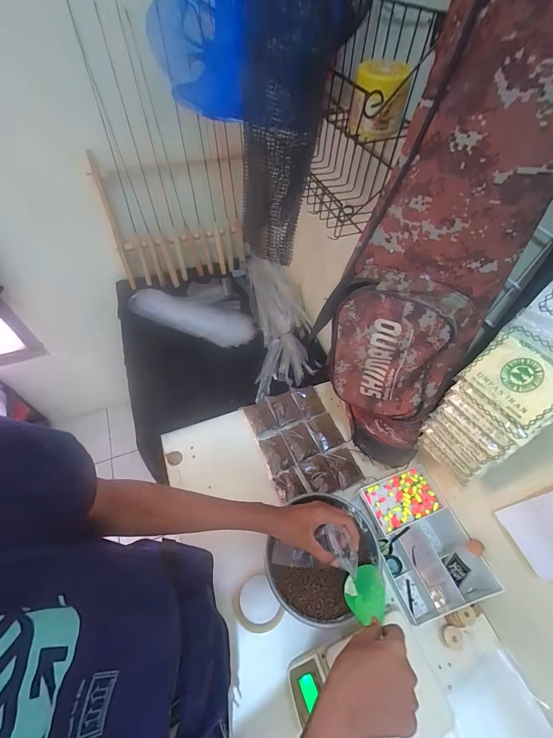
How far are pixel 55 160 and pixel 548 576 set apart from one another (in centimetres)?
135.6

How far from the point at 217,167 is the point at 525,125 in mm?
852

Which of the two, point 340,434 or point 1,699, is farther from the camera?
point 340,434

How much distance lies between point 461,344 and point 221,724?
62.2cm

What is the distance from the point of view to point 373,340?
1.330ft

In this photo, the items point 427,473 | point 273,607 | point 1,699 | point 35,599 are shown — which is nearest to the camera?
point 1,699

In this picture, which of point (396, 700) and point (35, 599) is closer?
point (35, 599)

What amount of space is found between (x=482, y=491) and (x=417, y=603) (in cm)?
25.9

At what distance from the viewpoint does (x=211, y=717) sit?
0.376 m

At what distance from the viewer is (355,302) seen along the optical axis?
0.396 meters

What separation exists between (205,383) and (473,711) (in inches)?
35.37

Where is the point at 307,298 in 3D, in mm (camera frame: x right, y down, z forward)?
(98, -227, 997)

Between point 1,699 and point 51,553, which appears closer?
point 1,699

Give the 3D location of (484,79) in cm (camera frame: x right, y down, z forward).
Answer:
(16.0, -22.1, 23.8)

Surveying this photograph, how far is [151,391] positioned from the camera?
97.5cm

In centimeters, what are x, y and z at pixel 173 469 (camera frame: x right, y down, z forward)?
(-23.7, 23.2, 71.8)

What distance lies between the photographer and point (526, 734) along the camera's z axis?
1.562 ft

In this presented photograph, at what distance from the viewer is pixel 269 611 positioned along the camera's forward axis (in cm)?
55.6

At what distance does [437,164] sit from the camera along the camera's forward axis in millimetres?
288

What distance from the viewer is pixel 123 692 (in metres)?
0.257

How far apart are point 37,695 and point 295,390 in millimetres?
669

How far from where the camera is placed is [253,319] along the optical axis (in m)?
0.975

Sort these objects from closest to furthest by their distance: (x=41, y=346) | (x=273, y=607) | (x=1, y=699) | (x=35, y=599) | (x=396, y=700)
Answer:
(x=1, y=699) → (x=35, y=599) → (x=396, y=700) → (x=273, y=607) → (x=41, y=346)
